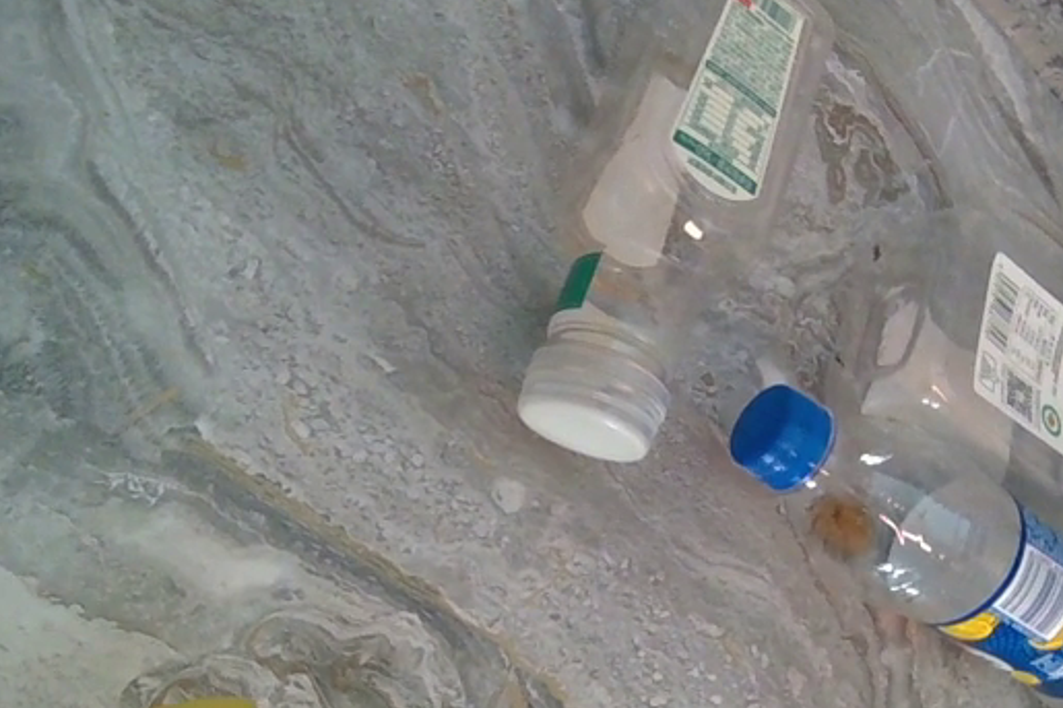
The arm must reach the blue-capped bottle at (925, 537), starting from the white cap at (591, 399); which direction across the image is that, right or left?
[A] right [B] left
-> A
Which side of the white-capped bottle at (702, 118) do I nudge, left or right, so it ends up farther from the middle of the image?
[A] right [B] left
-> B
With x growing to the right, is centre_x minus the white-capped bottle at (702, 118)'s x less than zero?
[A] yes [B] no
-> A
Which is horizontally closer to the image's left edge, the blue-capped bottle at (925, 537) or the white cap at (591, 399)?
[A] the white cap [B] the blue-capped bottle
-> A
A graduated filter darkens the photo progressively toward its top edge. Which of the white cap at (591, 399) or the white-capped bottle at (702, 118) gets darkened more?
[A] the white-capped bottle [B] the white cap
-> A
